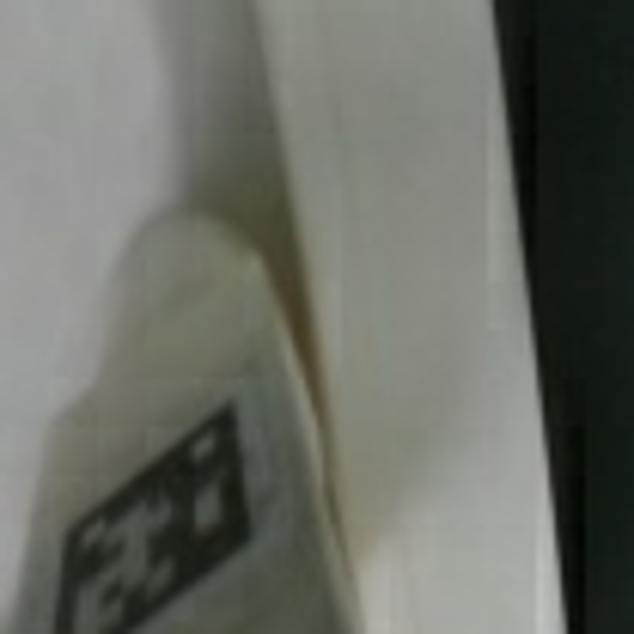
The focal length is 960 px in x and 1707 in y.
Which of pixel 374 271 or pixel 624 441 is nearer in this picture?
pixel 374 271

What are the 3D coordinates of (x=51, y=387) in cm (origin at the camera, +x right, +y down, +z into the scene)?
(-4.2, 0.6, 14.9)

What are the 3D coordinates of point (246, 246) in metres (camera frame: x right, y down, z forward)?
(-0.011, -0.006, 0.147)

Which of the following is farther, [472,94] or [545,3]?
[545,3]

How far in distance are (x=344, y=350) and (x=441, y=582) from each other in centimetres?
2.4

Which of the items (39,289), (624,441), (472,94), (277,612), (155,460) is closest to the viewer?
(277,612)

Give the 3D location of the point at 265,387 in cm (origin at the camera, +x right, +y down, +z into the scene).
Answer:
(-0.6, 0.4, 10.5)

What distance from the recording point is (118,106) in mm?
144

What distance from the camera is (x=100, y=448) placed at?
4.50 inches

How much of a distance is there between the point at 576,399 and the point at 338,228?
5.8 centimetres

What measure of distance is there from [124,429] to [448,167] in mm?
46

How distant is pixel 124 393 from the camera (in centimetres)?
12.1

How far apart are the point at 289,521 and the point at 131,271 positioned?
67mm

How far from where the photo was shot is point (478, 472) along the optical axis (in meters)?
0.134

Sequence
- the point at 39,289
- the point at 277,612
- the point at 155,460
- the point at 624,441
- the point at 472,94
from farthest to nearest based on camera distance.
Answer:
the point at 624,441 → the point at 39,289 → the point at 472,94 → the point at 155,460 → the point at 277,612

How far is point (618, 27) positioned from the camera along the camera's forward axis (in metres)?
0.156

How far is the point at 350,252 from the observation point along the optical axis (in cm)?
12.7

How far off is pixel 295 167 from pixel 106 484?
0.114 ft

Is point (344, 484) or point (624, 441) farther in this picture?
point (624, 441)

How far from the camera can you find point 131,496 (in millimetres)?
102

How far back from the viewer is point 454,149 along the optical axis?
0.415 feet

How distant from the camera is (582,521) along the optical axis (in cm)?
16.9

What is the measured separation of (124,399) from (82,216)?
0.032m
